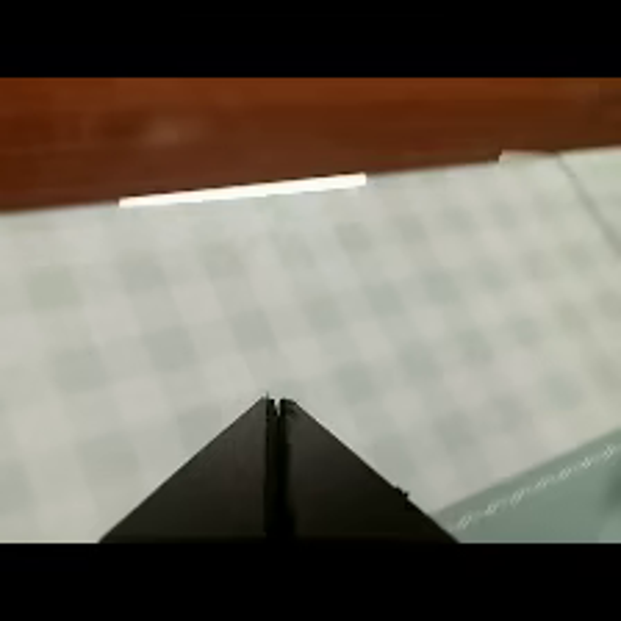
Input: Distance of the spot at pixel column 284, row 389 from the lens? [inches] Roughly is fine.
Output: 23 in
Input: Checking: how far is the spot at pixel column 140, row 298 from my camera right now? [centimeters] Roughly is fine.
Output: 56 cm
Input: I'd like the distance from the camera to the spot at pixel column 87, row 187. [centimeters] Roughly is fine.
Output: 58 cm
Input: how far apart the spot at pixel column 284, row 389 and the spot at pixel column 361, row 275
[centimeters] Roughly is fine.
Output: 16 cm
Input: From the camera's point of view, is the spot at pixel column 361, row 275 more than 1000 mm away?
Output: no
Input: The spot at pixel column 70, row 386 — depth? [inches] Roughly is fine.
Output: 20 in
